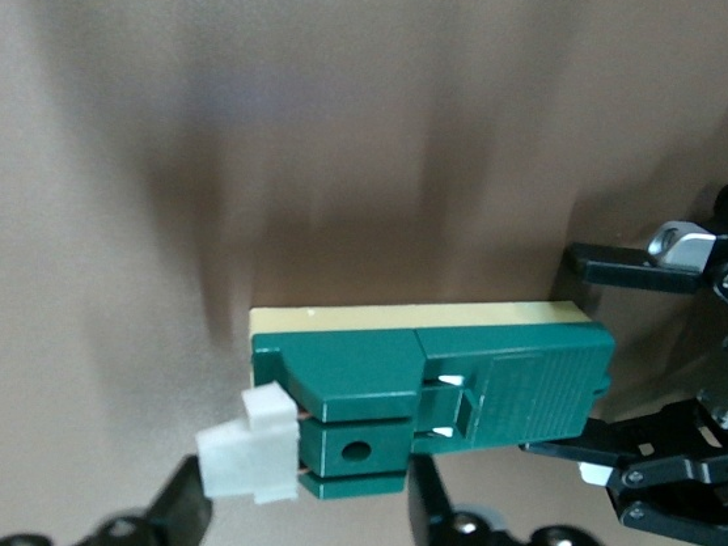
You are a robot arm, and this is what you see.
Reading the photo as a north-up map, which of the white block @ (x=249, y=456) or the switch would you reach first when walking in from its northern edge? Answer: The switch
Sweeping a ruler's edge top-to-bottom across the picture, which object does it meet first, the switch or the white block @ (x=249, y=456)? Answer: The switch
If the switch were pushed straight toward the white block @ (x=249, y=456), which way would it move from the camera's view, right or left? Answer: Left
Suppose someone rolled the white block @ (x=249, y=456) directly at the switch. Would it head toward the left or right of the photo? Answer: Right
